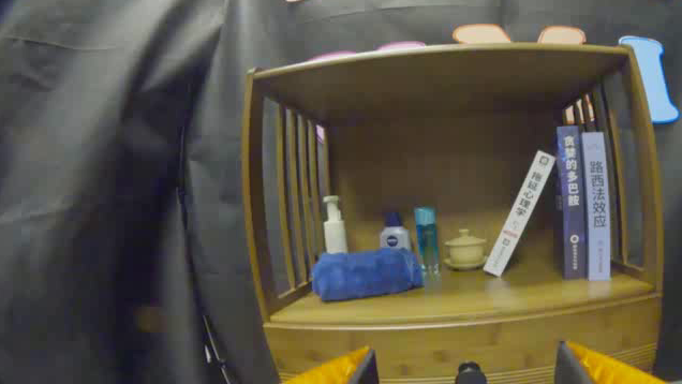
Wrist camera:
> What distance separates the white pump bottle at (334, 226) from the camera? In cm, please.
71.4cm.
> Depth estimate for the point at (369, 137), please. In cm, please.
80.6cm.
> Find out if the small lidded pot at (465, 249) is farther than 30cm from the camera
Yep.
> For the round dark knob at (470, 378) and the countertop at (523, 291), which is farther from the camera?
The countertop.
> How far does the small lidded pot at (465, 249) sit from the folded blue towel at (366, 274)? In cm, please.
22.3cm.
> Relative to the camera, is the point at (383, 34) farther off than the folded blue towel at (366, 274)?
Yep.
